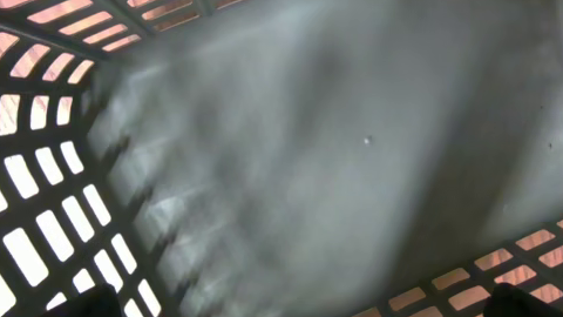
Camera-to-spot at [87, 187] range? Tell me briefly.

Estimated at 0.239m.

Tell me the distance from the viewpoint to the spot at [549, 87]. Tell me briefly.

The camera is 0.282m from the spot at [549, 87].

From the camera, how far is the spot at [283, 140]? Tell me briefly.

I'd estimate 0.270m.

how far between the spot at [427, 152] and the spot at [549, 87]
Tell me briefly.

Straight line: 0.108m.

How far is the spot at [427, 152] from where the picture was taken? Tell me briefly.

0.282m.

Q: distance between the spot at [214, 28] and the spot at [283, 140]? Tell me briefly.

Around 0.086m.

What depth would a depth sensor at the camera report for the spot at [177, 48]? Tell me briefly.

0.251m from the camera.

The spot at [162, 79] — depth? Tell me briefly.

The spot at [162, 79] sits about 0.255m away.

